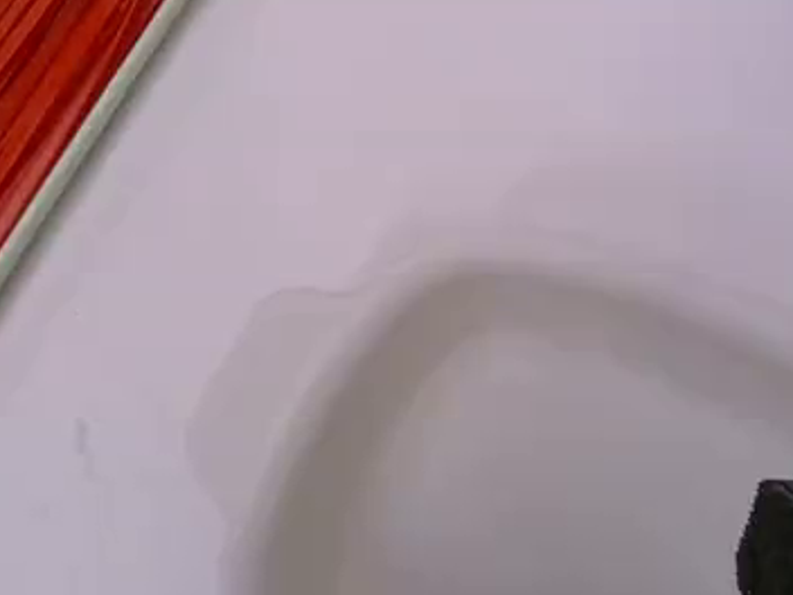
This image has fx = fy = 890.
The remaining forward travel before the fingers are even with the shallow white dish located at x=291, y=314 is 166 mm.
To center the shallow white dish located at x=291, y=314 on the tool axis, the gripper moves 10 mm to the left and 77 mm down.
